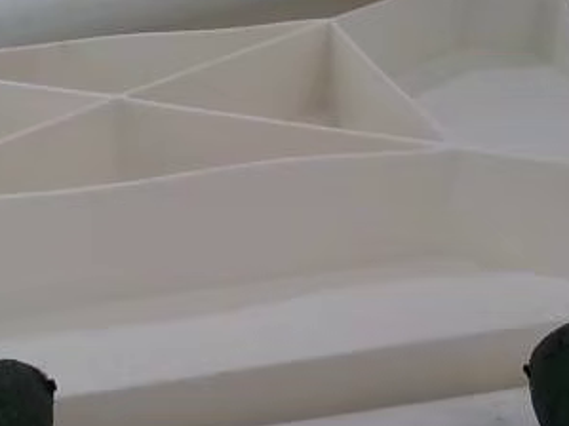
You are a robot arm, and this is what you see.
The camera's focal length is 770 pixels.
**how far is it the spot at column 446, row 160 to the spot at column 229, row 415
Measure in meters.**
Measured point to point, the spot at column 446, row 160 and the spot at column 229, row 415 are 0.084 m apart.

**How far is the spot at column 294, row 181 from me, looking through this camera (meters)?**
The spot at column 294, row 181 sits 0.174 m from the camera.

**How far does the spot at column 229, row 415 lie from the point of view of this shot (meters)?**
The spot at column 229, row 415 lies at roughly 0.129 m from the camera.

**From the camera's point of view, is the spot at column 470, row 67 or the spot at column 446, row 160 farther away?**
Checking the spot at column 446, row 160 against the spot at column 470, row 67, the farther from the camera turns out to be the spot at column 470, row 67.

